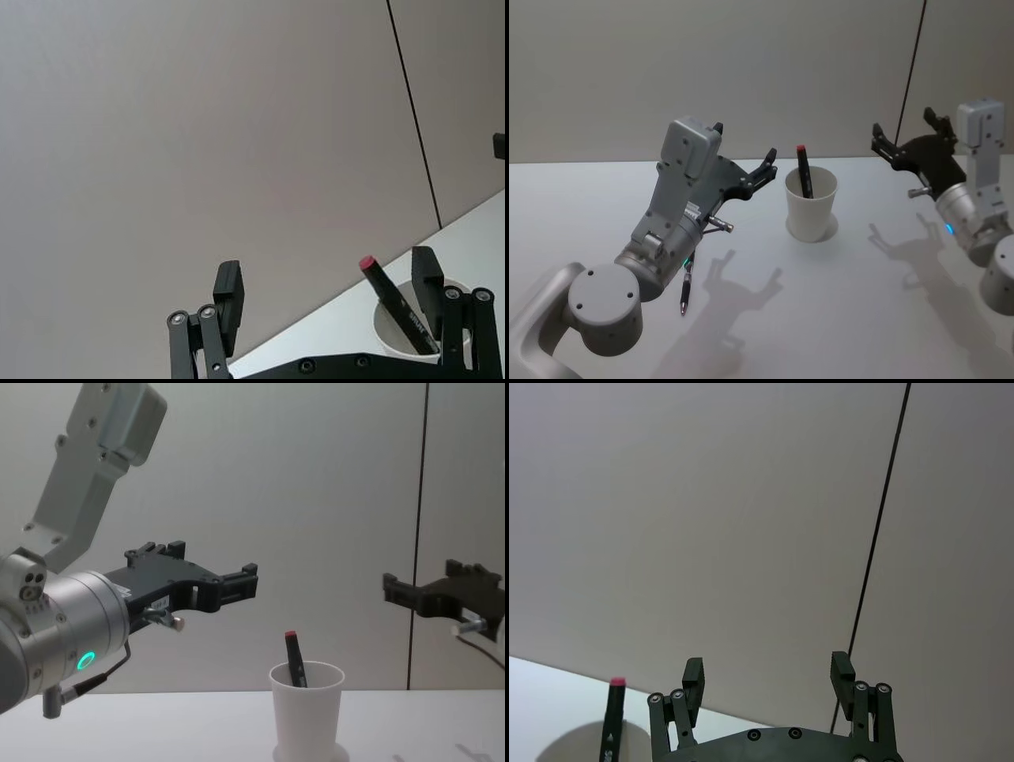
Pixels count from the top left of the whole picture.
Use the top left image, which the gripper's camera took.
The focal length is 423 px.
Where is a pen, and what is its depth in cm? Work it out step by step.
Pixel: (399, 304)
Opposite edges: (361, 258), (430, 354)
Apparent size = sqrt((430 - 361)^2 + (354 - 258)^2) = 118 px
Physical size ≈ 9.5 cm
Distance from the camera = focal length * physical size / apparent size = 423 * 9.5 / 118 = 34.1 cm
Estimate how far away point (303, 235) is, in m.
0.570
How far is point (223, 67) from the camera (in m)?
0.481
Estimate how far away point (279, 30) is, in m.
0.503
